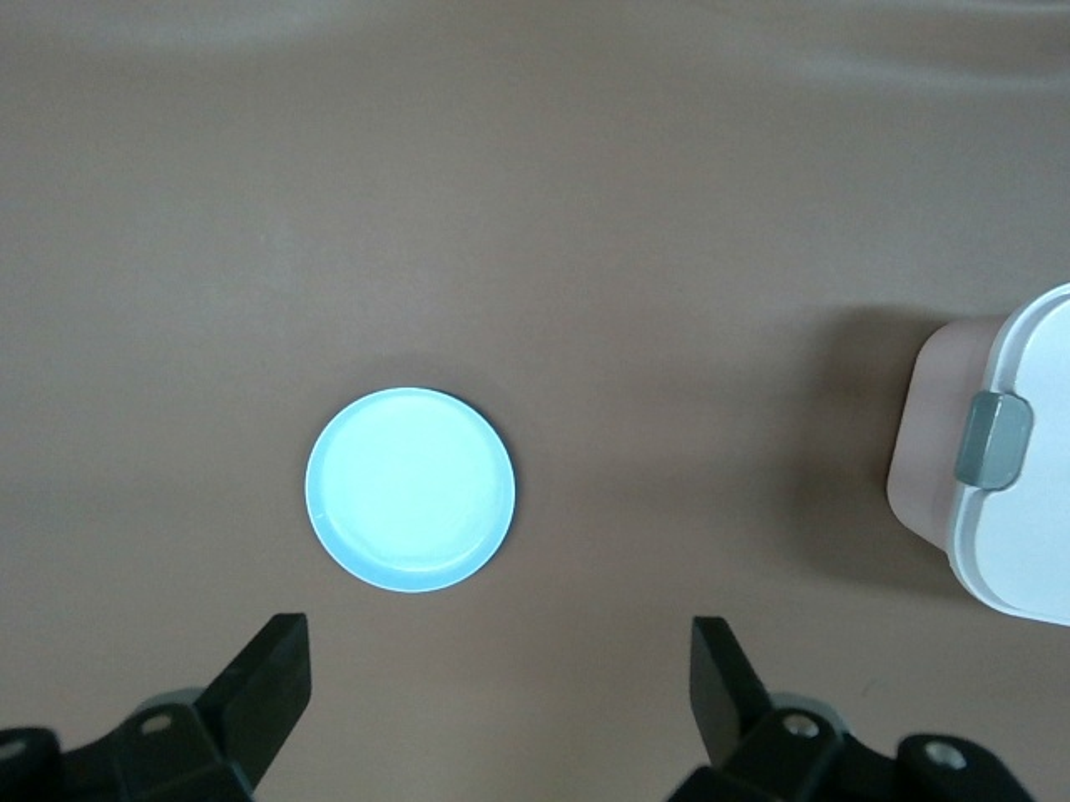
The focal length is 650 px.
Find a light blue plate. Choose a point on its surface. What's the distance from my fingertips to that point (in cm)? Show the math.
Where the fingertips would meet: pixel (499, 653), depth ≈ 16.4 cm
Light blue plate: pixel (410, 485), depth ≈ 59.1 cm
Ahead = object depth − fingertip depth = 59.1 − 16.4 = 42.7 cm
Right of the fingertips ≈ -10.8 cm
Down from the fingertips ≈ 0.8 cm
Straight-line distance = √(ahead² + right² + down²) = √(42.7² + (-10.8)² + 0.8²) = 44.1 cm
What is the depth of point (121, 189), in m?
0.561
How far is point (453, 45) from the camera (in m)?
0.549
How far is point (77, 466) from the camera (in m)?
0.590
